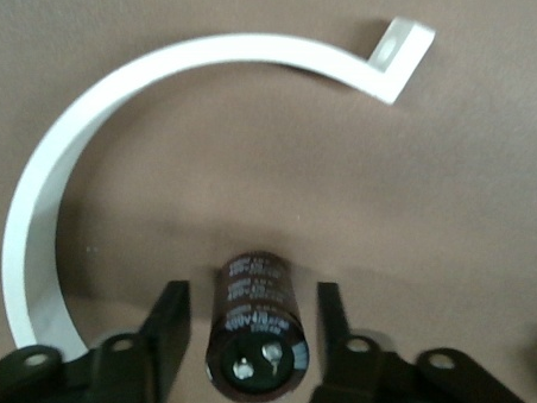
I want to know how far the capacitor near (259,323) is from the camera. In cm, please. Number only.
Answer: 12.6
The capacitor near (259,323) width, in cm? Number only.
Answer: 2.6
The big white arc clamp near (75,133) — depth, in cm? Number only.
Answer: 13.3
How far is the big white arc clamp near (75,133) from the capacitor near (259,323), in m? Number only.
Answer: 0.075
